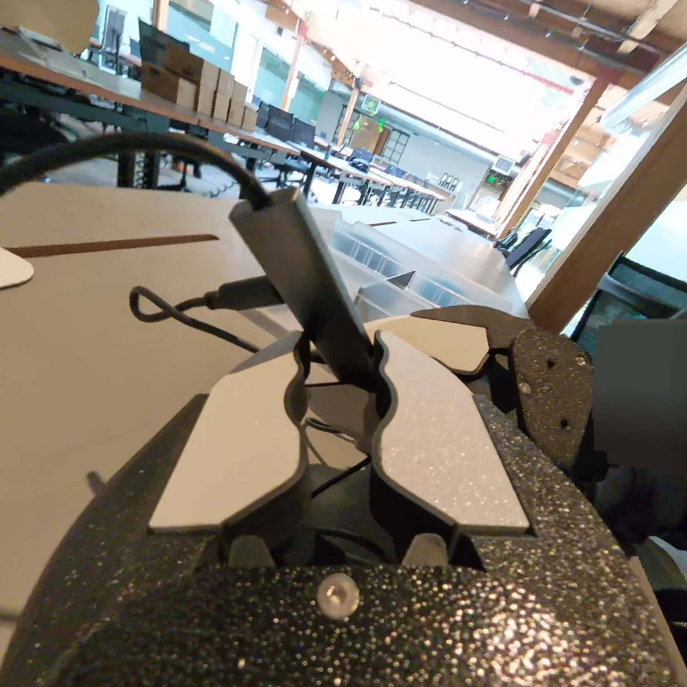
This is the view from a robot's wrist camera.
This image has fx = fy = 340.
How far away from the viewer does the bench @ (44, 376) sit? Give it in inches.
approx. 8.2 inches
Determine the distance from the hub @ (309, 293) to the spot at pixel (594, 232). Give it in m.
approx. 1.700 meters
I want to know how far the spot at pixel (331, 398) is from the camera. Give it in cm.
approx. 14.5 centimeters
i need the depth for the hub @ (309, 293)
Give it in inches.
approx. 4.4 inches
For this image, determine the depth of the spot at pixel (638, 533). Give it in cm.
approx. 26.3 centimeters
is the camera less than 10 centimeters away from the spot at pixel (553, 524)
yes
